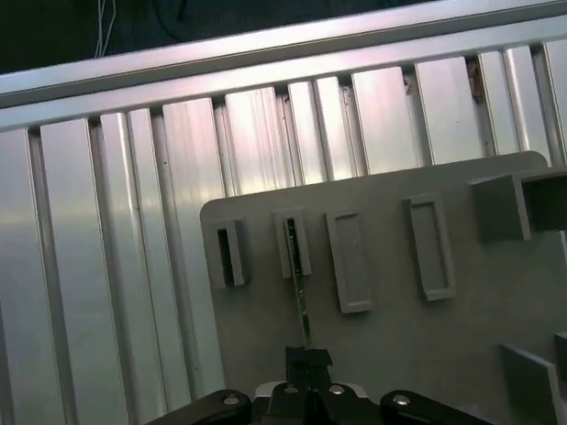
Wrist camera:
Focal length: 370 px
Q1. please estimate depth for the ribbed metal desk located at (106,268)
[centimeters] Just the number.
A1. 22.1

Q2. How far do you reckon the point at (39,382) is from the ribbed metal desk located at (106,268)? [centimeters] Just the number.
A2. 8.2

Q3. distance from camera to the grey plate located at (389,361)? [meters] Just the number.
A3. 0.209

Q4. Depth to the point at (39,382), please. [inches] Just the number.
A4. 8.6

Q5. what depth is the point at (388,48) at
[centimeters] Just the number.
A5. 22.7

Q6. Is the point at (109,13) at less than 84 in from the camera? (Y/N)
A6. Y

